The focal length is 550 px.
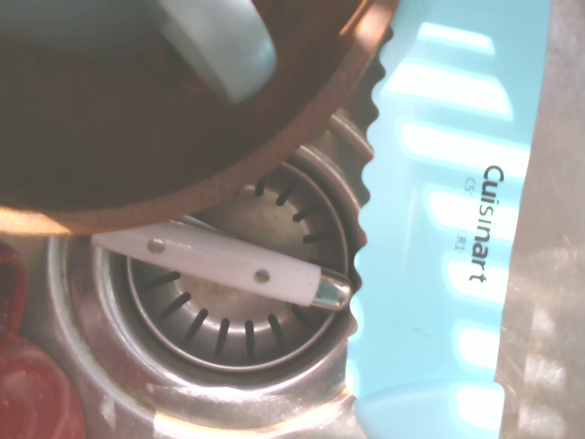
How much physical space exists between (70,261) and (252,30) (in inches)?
4.39

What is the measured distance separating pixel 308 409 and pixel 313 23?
12.4cm

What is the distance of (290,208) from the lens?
19.0cm

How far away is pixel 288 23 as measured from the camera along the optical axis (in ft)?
0.527

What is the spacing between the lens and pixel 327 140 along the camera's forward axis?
18.5 cm

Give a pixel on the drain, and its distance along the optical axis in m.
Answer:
(236, 315), 0.196 m

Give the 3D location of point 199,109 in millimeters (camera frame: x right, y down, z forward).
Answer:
(-28, -34, 168)

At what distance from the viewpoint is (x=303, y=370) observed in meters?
0.191

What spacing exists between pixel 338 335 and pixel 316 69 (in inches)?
3.60

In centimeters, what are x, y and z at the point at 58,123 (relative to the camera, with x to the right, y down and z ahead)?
(-7.1, -3.0, 17.0)

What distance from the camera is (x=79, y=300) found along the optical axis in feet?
0.612

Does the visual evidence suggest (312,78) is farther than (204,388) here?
No

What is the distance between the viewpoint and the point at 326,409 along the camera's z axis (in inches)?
7.47

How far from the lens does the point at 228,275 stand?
0.178m

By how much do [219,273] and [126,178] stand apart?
0.043 meters

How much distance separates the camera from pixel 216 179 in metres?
0.134

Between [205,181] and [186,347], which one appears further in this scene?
[186,347]
